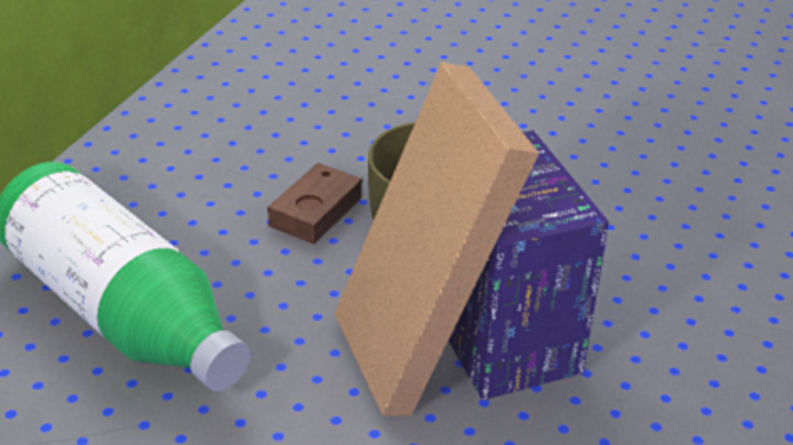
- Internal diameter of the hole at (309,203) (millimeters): 18 mm
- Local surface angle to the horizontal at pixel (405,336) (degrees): 70°
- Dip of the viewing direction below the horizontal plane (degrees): 38°
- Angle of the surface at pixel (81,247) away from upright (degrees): 56°
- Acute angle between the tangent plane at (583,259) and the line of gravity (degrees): 0°
